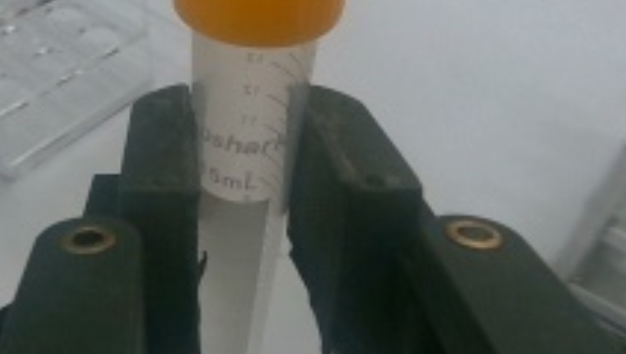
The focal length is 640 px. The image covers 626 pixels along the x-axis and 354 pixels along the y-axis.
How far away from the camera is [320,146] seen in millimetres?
85

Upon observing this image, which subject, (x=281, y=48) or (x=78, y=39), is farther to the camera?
(x=78, y=39)

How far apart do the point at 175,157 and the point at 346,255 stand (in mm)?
24

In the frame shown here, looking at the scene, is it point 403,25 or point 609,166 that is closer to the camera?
point 609,166

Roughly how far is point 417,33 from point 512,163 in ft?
0.30

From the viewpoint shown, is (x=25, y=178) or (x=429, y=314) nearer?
(x=429, y=314)

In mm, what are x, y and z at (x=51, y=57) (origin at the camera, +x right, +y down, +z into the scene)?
(-107, -49, 248)

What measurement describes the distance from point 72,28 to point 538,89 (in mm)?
212

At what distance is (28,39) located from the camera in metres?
0.25

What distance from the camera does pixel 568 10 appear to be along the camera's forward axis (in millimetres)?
362

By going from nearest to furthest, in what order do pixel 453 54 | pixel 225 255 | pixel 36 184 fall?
pixel 225 255 < pixel 36 184 < pixel 453 54

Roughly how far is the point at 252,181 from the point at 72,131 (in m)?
0.20

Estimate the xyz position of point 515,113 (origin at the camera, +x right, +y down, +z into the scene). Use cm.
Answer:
(8.7, -2.8, 30.0)

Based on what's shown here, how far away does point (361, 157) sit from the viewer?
0.272ft

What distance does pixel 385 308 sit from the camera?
8.6cm

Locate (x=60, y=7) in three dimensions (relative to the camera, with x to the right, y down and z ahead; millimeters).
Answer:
(-114, -77, 272)

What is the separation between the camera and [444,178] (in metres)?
0.27

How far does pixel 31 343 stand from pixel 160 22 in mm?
290

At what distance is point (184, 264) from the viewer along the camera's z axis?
0.08 metres

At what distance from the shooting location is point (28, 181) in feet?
0.79

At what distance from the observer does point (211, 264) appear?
0.10 m

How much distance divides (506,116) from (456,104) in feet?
0.07

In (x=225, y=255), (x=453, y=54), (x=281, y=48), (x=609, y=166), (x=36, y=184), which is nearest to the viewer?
(x=281, y=48)
